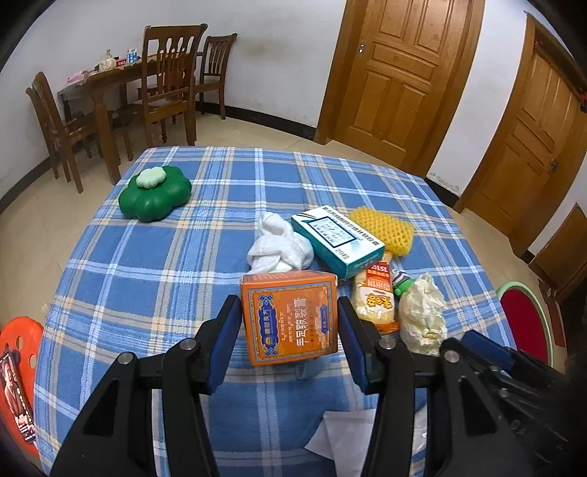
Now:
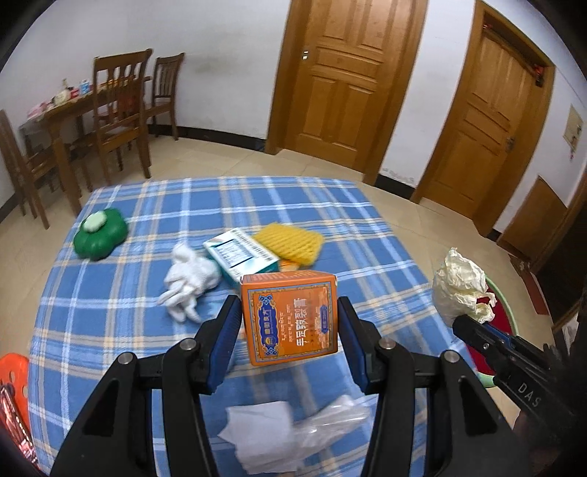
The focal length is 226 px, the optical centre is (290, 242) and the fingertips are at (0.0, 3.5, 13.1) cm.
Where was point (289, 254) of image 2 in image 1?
[385, 242]
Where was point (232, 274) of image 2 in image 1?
[336, 254]
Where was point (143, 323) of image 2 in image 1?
[209, 304]
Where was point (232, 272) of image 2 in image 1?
[336, 253]
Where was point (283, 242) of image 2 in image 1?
[379, 228]
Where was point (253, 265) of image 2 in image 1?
[360, 248]
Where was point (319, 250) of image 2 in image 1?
[411, 242]
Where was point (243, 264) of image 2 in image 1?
[347, 245]
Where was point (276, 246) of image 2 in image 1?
[373, 230]
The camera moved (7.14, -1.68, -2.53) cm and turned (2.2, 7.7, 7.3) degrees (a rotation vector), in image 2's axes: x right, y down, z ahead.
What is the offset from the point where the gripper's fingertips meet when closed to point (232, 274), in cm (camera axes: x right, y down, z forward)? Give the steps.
In image 1: (336, 254)
Lens distortion: small
With the camera's turn undone = (336, 254) rotated by (-2.2, -7.7, -7.3) degrees = (307, 258)
Parallax in x = 307 - 232 = 75 px
Pixels from centre = 307 - 290 = 17 px
Depth = (focal length × move right - pixels from centre × move ahead) / parallax = (226 × 7.14 - 17 × (-2.53)) / 75 = (1613.64 - (-43.01)) / 75 = 1656.65 / 75 = 22.1 cm
Right of the camera ≈ -5.9 cm
Down from the camera ≈ 3.1 cm
From the fingertips = (right, down, depth) - fingertips = (-5.9, 3.1, 22.1) - (0.0, 3.5, 13.1) = (-5.9, -0.4, 9.0) cm
Would closing now pinch that exact spot? no
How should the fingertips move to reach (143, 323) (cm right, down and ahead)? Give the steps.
In image 1: (209, 304)
Lens distortion: too large to triangulate
Estimated depth ≈ 18.7 cm
Right of the camera ≈ -15.3 cm
Down from the camera ≈ 8.4 cm
From the fingertips = (right, down, depth) - fingertips = (-15.3, 8.4, 18.7) - (0.0, 3.5, 13.1) = (-15.3, 4.9, 5.6) cm
Would closing now pinch that exact spot? no
